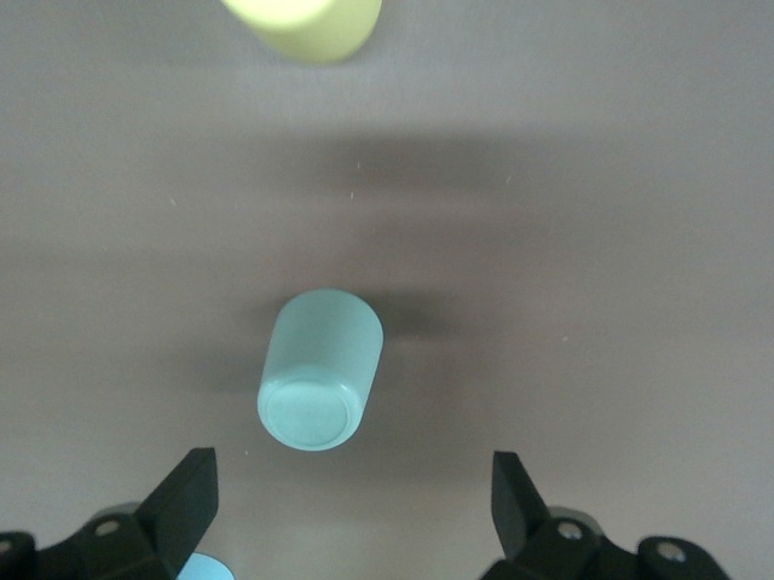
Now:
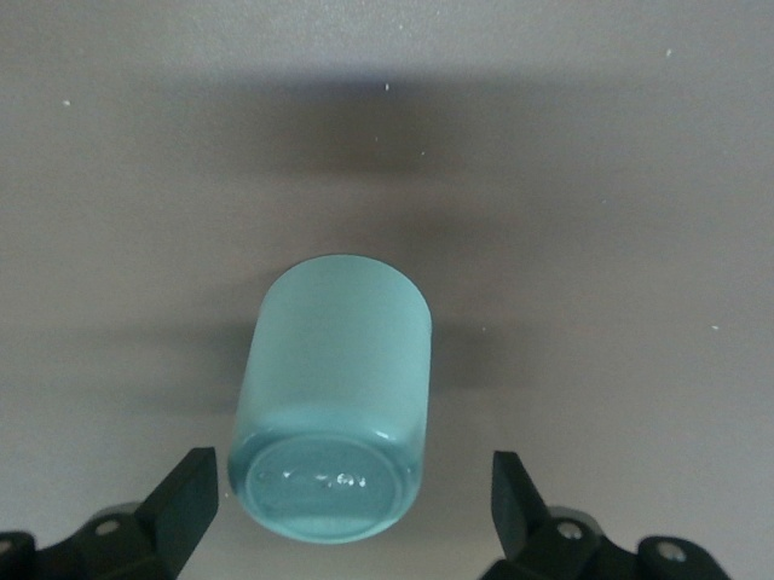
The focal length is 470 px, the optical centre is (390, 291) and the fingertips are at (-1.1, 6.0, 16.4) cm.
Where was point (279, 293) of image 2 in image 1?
[288, 311]
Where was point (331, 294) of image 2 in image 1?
[320, 313]
